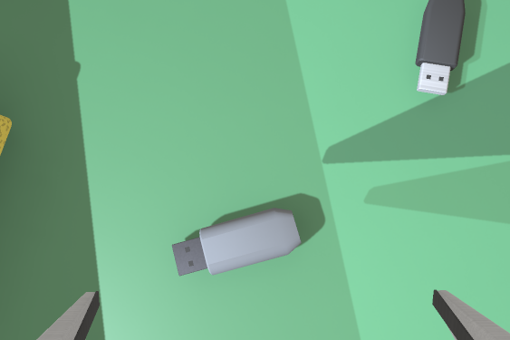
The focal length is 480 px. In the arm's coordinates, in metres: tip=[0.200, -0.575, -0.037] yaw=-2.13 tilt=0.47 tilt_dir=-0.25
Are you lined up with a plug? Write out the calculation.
Plug: pixel (439, 42)
Where the gripper would land: (275, 277)
Error right in the image ≈ 0.065 m
Error up in the image ≈ 0.088 m
Image right, in the arm's axes = (cos(yaw), sin(yaw)) = (cos(-2.13), sin(-2.13)) = (-0.531, -0.848)
Image up, in the arm's axes = (-sin(yaw), cos(yaw)) = (0.848, -0.531)
Move = error right · image right + error up · image up = 0.065 · (-0.531, -0.848) + 0.088 · (0.848, -0.531) = (0.040, -0.102) m
Goal = tip + move = (0.200, -0.575) + (0.040, -0.102) = (0.240, -0.677) m
Distance to move = √(0.040² + (-0.102)²) = 0.110 m
Lined up (within 0.02 m)? 0.110 ≥ 0.02, so no
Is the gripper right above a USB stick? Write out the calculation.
USB stick: pixel (238, 243)
Where the gripper would land: (275, 277)
Error right in the image ≈ -0.012 m
Error up in the image ≈ 0.013 m
Image right, in the arm's axes = (cos(yaw), sin(yaw)) = (cos(-2.13), sin(-2.13)) = (-0.531, -0.848)
Image up, in the arm's axes = (-sin(yaw), cos(yaw)) = (0.848, -0.531)
Move = error right · image right + error up · image up = -0.012 · (-0.531, -0.848) + 0.013 · (0.848, -0.531) = (0.017, 0.003) m
Goal = tip + move = (0.200, -0.575) + (0.017, 0.003) = (0.217, -0.572) m
Distance to move = √(0.017² + 0.003²) = 0.017 m
Lined up (within 0.02 m)? 0.017 < 0.02, so yes
